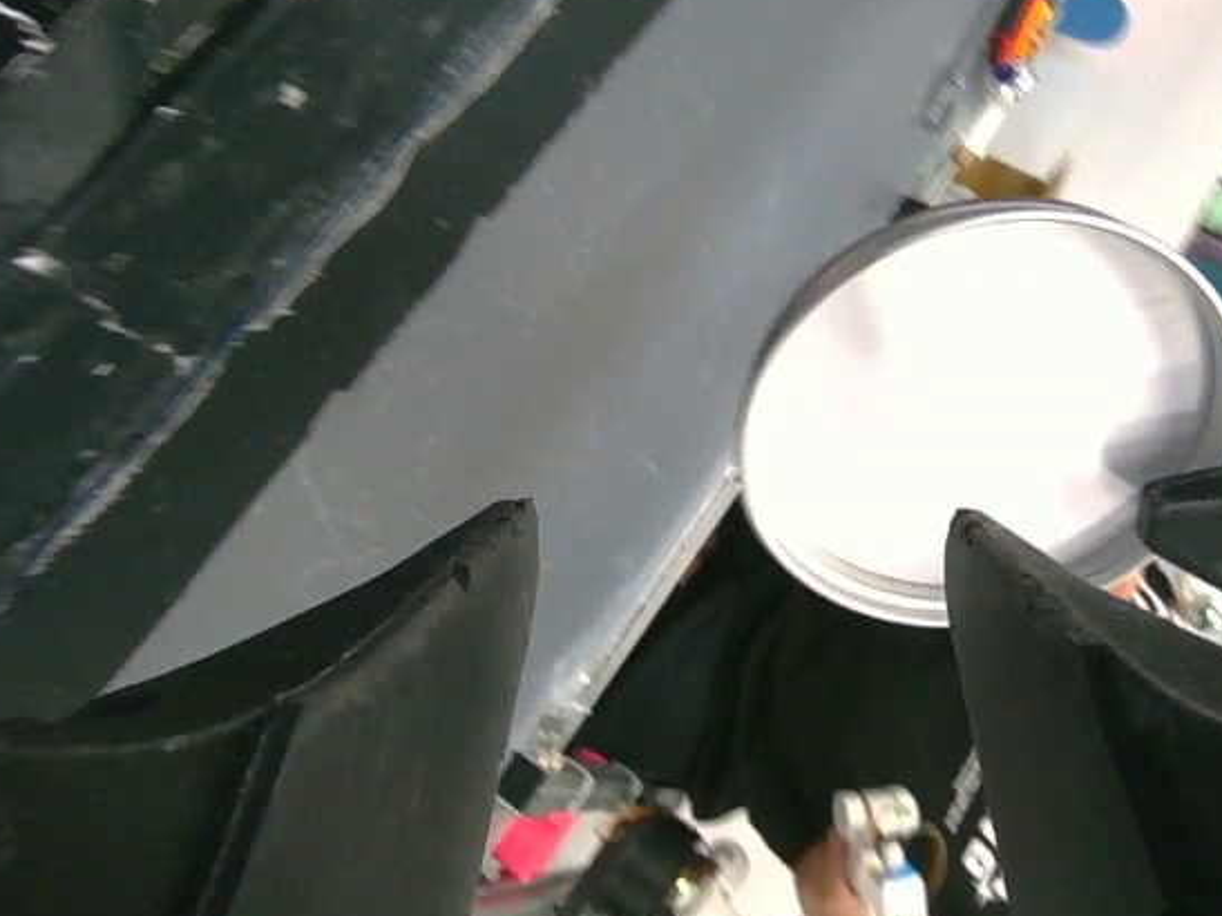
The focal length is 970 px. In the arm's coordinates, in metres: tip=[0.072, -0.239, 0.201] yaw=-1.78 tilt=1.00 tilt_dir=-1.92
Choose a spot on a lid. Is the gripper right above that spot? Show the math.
Lid: pixel (1001, 374)
Spot straight below the gripper: (7, 86)
Gap right in the image ≈ 0.048 m
Gap up in the image ≈ -0.001 m
Image right, in the arm's axes = (cos(yaw), sin(yaw)) = (cos(-1.78), sin(-1.78)) = (-0.208, -0.978)
Image up, in the arm's axes = (-sin(yaw), cos(yaw)) = (0.978, -0.208)
Move = gap right * image right + gap up * image up = 0.048 * (-0.208, -0.978) + (-0.001) * (0.978, -0.208) = (-0.011, -0.047) m
Goal = tip + move = (0.072, -0.239) + (-0.011, -0.047) = (0.061, -0.286) m
Length of the move = sqrt((-0.011)^2 + (-0.047)^2) = 0.048 m
Lined up (within 0.02 m)? 0.048 >= 0.02, so no
